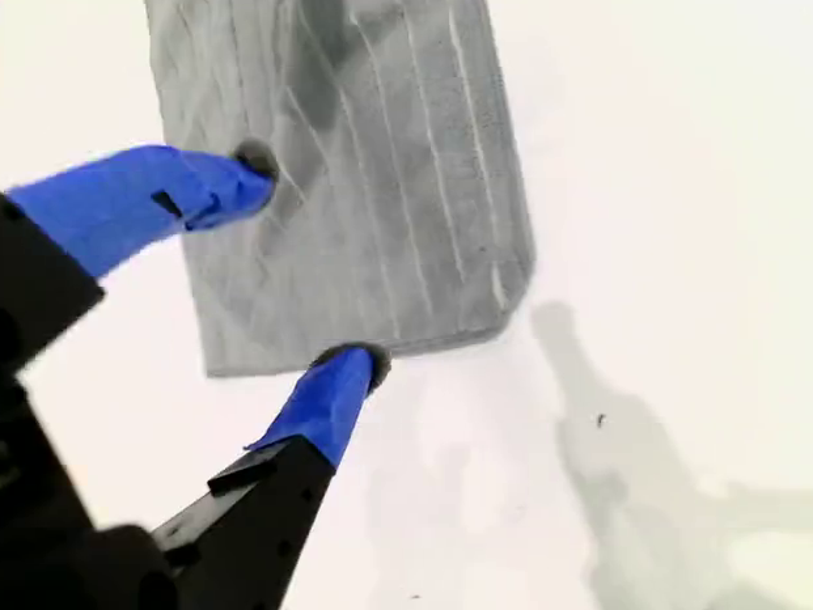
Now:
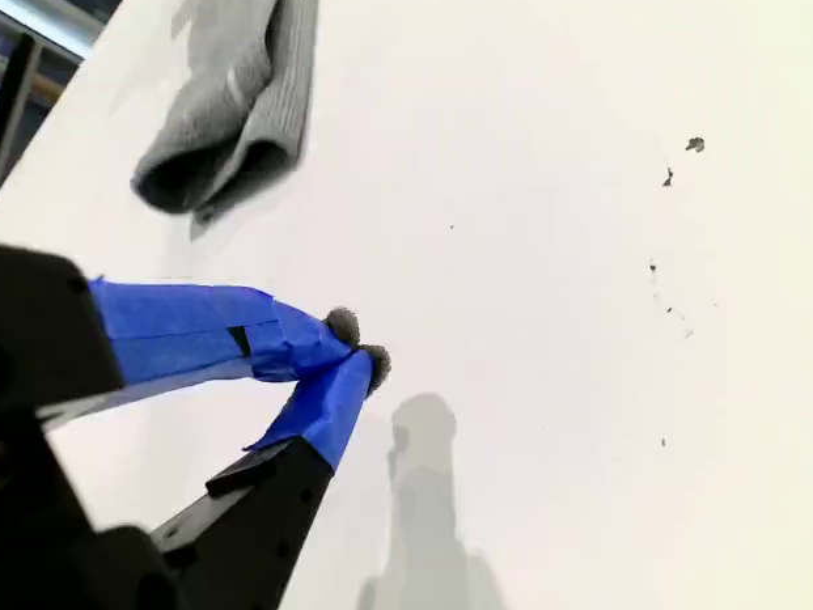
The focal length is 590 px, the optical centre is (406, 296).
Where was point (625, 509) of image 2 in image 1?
out of view
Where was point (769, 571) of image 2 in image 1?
out of view
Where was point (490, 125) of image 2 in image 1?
out of view
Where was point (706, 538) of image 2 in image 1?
out of view
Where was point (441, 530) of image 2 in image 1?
out of view
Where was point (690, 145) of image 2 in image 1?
out of view
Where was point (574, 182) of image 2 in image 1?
out of view
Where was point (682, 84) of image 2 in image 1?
out of view
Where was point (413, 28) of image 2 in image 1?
out of view
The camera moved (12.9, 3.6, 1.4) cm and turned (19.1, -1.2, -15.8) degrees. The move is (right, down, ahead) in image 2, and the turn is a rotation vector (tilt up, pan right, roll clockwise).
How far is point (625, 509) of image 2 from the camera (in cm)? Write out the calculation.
In image 1: out of view, so can't triangulate
Depth ≈ 11.8 cm
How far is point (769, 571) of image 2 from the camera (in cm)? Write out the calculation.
In image 1: out of view, so can't triangulate
Depth ≈ 9.9 cm
